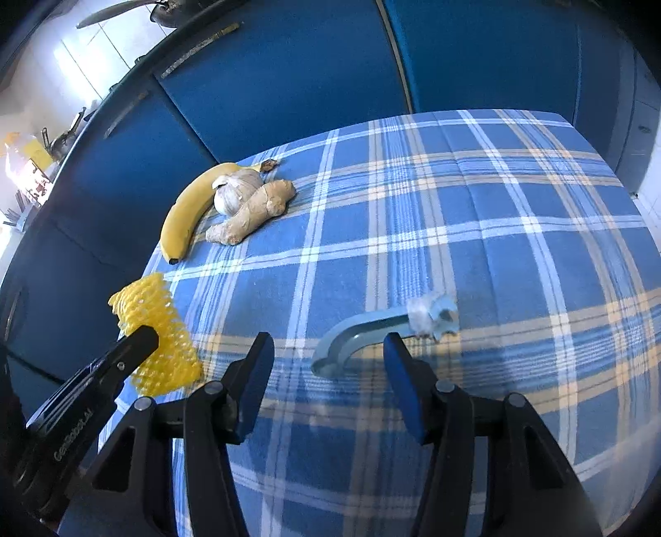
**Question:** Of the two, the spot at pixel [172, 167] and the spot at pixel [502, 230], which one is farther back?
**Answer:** spot at pixel [172, 167]

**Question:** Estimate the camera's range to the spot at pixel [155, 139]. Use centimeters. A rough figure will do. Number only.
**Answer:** 35

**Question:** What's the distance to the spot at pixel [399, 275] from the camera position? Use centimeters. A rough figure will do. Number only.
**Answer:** 14

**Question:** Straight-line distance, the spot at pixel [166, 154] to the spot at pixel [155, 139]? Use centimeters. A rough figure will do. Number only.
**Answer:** 4

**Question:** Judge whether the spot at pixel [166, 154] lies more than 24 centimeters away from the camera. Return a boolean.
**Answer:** true

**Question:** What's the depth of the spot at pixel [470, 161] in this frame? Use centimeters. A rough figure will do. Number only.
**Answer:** 17

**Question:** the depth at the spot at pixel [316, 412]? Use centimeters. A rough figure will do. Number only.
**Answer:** 12

